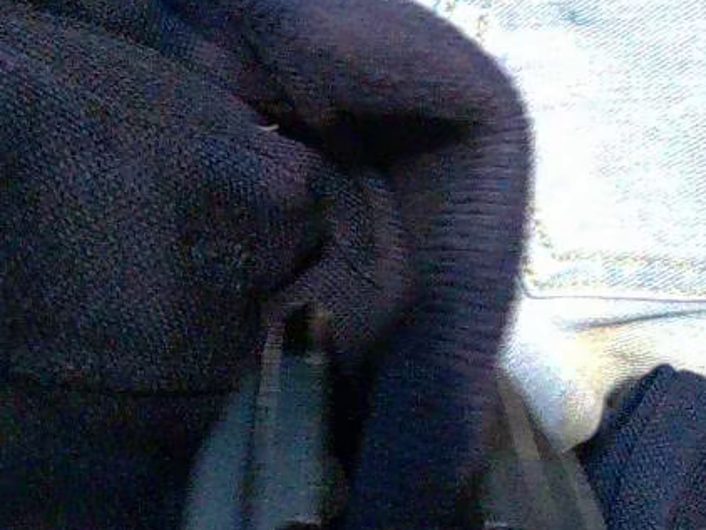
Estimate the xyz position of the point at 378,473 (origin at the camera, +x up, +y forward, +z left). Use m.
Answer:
(-0.021, 0.069, -0.002)

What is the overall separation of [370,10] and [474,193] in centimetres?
2.0

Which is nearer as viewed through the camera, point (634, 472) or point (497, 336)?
point (497, 336)

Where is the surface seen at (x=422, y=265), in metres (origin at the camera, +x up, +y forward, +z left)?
(0.000, 0.068, -0.007)

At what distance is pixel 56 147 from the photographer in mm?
65

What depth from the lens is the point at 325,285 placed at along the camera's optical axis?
83mm

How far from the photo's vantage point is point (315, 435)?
64 millimetres

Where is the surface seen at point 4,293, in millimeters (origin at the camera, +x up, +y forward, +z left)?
(-3, 63, 33)

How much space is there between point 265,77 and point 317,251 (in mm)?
22

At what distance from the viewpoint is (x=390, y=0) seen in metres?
0.065

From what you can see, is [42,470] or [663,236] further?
[663,236]

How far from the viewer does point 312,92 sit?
0.226ft

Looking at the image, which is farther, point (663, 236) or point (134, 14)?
point (663, 236)

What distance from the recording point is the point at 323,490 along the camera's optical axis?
0.202ft

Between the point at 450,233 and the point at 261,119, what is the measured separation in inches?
1.23

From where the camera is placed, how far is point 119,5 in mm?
82

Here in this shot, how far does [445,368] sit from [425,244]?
0.012m

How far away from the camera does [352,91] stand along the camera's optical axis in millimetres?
66

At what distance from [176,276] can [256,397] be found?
0.63 inches

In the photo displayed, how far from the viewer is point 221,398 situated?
81 millimetres

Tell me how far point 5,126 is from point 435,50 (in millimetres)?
40
